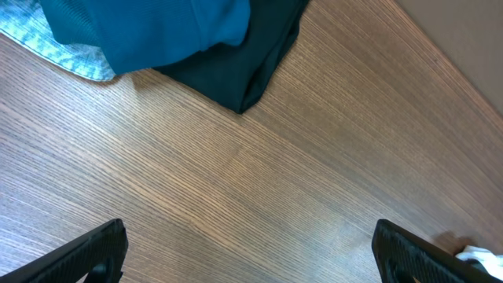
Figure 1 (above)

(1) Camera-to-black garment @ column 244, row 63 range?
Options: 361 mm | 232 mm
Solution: 232 mm
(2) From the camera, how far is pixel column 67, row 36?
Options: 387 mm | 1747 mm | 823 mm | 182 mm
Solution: 182 mm
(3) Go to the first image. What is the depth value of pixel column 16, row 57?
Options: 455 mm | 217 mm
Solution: 217 mm
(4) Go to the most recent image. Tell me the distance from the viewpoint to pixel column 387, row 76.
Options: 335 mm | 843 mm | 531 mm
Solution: 335 mm
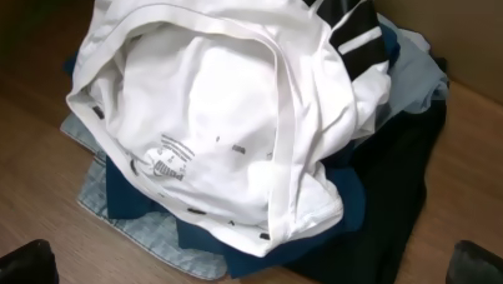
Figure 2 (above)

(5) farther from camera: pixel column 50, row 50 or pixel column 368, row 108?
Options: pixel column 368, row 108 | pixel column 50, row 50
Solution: pixel column 50, row 50
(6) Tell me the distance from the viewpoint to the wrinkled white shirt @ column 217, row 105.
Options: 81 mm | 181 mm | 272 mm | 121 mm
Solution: 272 mm
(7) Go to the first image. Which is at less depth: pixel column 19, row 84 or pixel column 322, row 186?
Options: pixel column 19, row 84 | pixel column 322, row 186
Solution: pixel column 19, row 84
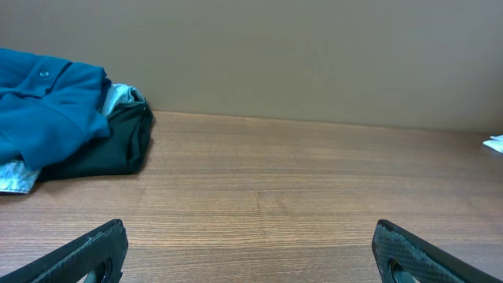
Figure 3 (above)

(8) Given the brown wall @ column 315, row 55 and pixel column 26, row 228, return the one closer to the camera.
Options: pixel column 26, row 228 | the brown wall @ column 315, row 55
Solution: pixel column 26, row 228
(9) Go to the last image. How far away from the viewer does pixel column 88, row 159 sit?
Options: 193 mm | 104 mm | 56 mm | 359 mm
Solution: 359 mm
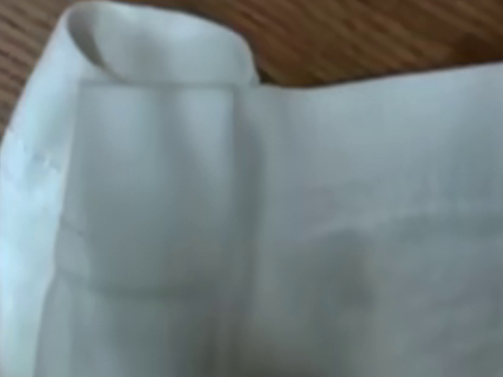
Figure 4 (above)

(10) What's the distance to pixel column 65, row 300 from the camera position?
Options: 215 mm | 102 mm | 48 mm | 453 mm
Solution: 102 mm
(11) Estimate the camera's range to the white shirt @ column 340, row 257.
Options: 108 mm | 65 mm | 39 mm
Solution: 108 mm
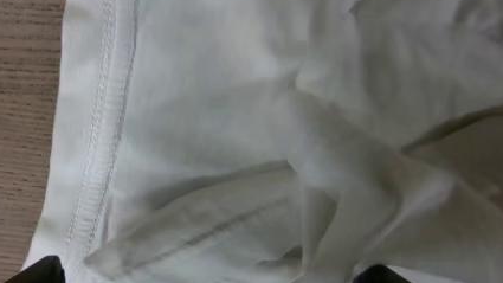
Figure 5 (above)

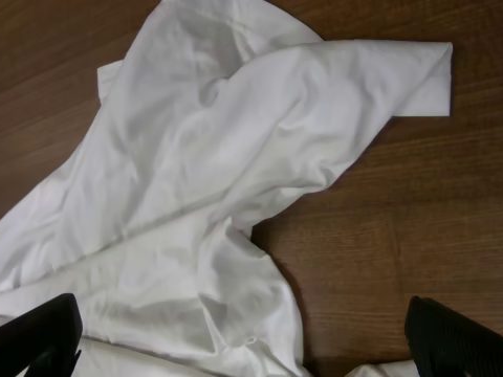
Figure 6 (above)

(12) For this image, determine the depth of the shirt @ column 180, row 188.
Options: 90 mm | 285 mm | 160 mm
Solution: 285 mm
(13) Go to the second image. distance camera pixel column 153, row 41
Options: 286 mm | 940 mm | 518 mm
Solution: 286 mm
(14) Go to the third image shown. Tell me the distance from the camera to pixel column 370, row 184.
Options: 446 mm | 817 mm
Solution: 446 mm
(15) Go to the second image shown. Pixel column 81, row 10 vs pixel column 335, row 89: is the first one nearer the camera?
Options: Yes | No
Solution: No
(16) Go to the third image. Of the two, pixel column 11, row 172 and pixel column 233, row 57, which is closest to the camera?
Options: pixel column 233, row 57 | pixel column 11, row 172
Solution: pixel column 11, row 172
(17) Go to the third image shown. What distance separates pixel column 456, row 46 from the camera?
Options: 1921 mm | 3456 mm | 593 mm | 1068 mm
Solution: 593 mm
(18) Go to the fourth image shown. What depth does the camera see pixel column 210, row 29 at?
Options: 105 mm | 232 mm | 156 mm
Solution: 105 mm
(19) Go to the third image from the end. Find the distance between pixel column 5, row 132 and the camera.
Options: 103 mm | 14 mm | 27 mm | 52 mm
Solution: 103 mm
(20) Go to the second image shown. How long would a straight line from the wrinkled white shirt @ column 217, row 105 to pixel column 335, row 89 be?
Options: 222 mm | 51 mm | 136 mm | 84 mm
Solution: 84 mm
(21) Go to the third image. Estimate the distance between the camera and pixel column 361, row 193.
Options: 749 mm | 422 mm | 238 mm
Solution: 422 mm
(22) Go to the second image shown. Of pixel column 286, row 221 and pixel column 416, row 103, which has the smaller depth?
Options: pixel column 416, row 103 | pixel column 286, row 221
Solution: pixel column 286, row 221
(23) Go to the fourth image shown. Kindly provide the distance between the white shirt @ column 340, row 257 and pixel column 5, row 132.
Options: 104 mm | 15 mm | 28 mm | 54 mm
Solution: 54 mm
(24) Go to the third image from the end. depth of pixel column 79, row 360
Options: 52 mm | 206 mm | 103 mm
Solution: 103 mm
